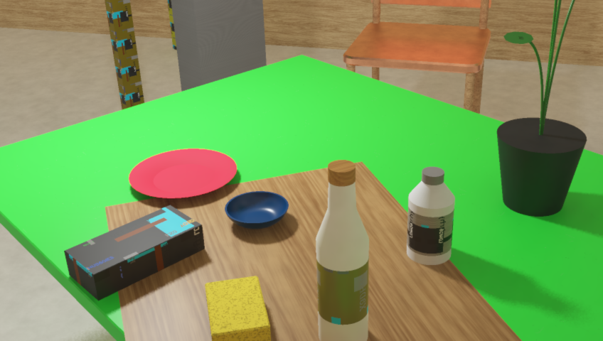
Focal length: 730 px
- Straight-line distance, point column 414, row 232 to the bowl at pixel column 257, row 209? Use a full sentence.
- Measured in 3D, the distance from point column 414, row 232 to the bowl at pixel column 257, row 209 is 27.4 centimetres.
- What distance is the plate at pixel column 183, row 172 from the camera at? Use a full sentence.
- Along the camera's viewing axis, the plate at pixel column 183, row 172 is 127.9 centimetres out.
- From this vantage point, how far off is the bowl at pixel column 257, row 209? Use a full sentence.
- The distance from the camera to the bowl at pixel column 257, row 209 is 115.6 centimetres.
- How much extra depth does the box at pixel column 134, row 251 have over point column 236, row 340? Use a full sentence.
- The box at pixel column 134, row 251 sits deeper in the scene than point column 236, row 340, by 13.3 centimetres.
